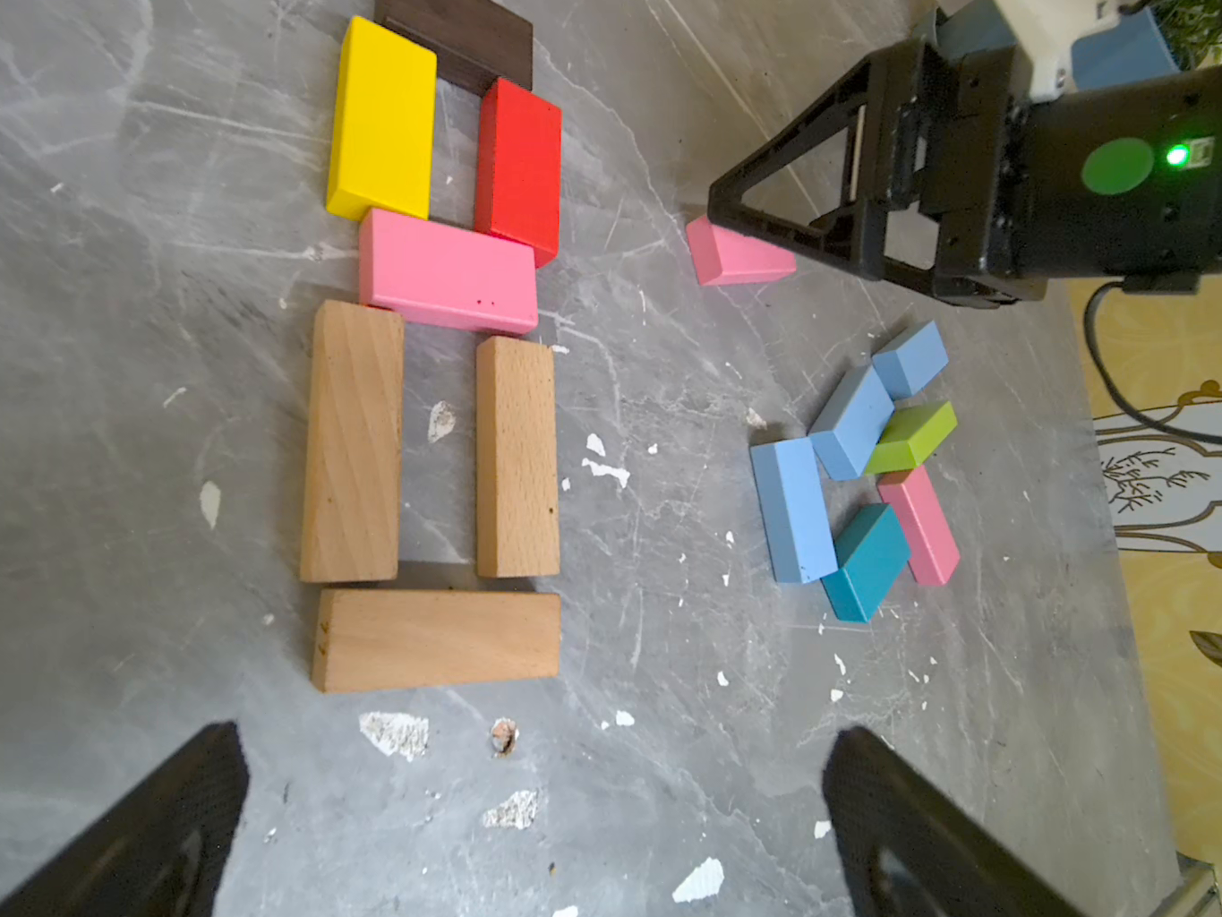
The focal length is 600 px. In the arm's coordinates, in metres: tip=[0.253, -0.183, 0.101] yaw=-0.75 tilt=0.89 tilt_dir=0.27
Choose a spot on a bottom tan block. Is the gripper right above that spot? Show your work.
Bottom tan block: at (438, 638)
Where the gripper would land: (362, 686)
Error right in the image ≈ 0.020 m
Error up in the image ≈ 0.011 m
Image right, in the arm's axes = (cos(yaw), sin(yaw)) = (cos(-0.75), sin(-0.75)) = (0.732, -0.682)
Image up, in the arm's axes = (-sin(yaw), cos(yaw)) = (0.682, 0.732)
Move = error right × image right + error up × image up = 0.020 × (0.732, -0.682) + 0.011 × (0.682, 0.732) = (0.022, -0.006) m
Goal = tip + move = (0.253, -0.183) + (0.022, -0.006) = (0.275, -0.189) m
Distance to move = √(0.022² + (-0.006)²) = 0.023 m
Lined up (within 0.02 m)? 0.023 ≥ 0.02, so no
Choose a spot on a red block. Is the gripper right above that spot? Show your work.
Red block: at (520, 166)
Where the gripper would land: (362, 686)
Error right in the image ≈ 0.045 m
Error up in the image ≈ 0.164 m
Image right, in the arm's axes = (cos(yaw), sin(yaw)) = (cos(-0.75), sin(-0.75)) = (0.732, -0.682)
Image up, in the arm's axes = (-sin(yaw), cos(yaw)) = (0.682, 0.732)
Move = error right × image right + error up × image up = 0.045 × (0.732, -0.682) + 0.164 × (0.682, 0.732) = (0.145, 0.089) m
Goal = tip + move = (0.253, -0.183) + (0.145, 0.089) = (0.398, -0.094) m
Distance to move = √(0.145² + 0.089²) = 0.170 m
Lined up (within 0.02 m)? 0.170 ≥ 0.02, so no
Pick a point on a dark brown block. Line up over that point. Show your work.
Dark brown block: at (457, 21)
Where the gripper would land: (362, 686)
Error right in the image ≈ 0.019 m
Error up in the image ≈ 0.209 m
Image right, in the arm's axes = (cos(yaw), sin(yaw)) = (cos(-0.75), sin(-0.75)) = (0.732, -0.682)
Image up, in the arm's axes = (-sin(yaw), cos(yaw)) = (0.682, 0.732)
Move = error right × image right + error up × image up = 0.019 × (0.732, -0.682) + 0.209 × (0.682, 0.732) = (0.156, 0.140) m
Goal = tip + move = (0.253, -0.183) + (0.156, 0.140) = (0.409, -0.043) m
Distance to move = √(0.156² + 0.140²) = 0.210 m
Lined up to begin with (within 0.02 m)? 0.210 ≥ 0.02, so no
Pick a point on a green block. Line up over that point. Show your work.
Green block: at (912, 437)
Where the gripper would land: (362, 686)
Error right in the image ≈ 0.276 m
Error up in the image ≈ 0.093 m
Image right, in the arm's axes = (cos(yaw), sin(yaw)) = (cos(-0.75), sin(-0.75)) = (0.732, -0.682)
Image up, in the arm's axes = (-sin(yaw), cos(yaw)) = (0.682, 0.732)
Move = error right × image right + error up × image up = 0.276 × (0.732, -0.682) + 0.093 × (0.682, 0.732) = (0.265, -0.120) m
Goal = tip + move = (0.253, -0.183) + (0.265, -0.120) = (0.518, -0.303) m
Distance to move = √(0.265² + (-0.120)²) = 0.291 m
Lined up to begin with (within 0.02 m)? 0.291 ≥ 0.02, so no
